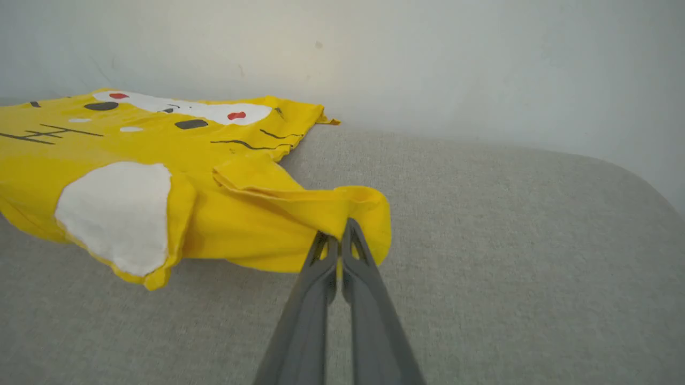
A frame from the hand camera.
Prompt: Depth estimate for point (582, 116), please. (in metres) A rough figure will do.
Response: 0.42

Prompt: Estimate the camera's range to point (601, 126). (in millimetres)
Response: 425

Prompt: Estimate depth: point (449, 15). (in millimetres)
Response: 326

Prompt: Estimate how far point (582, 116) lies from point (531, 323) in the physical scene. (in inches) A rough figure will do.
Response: 16

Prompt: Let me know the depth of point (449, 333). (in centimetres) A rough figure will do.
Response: 17

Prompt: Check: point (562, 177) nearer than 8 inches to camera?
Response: No.

